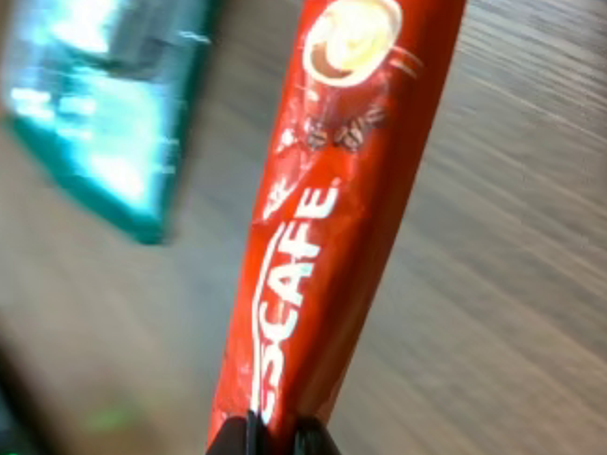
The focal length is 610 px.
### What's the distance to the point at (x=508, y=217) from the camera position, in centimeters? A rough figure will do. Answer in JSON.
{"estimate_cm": 16}

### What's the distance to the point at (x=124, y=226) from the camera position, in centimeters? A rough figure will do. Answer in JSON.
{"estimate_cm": 28}

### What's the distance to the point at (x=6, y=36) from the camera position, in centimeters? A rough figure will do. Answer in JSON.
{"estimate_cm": 37}

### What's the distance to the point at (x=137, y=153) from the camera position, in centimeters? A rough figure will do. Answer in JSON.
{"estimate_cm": 27}

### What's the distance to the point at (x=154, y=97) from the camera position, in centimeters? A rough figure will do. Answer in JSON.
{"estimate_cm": 25}

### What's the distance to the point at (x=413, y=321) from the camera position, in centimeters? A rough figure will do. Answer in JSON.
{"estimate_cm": 19}

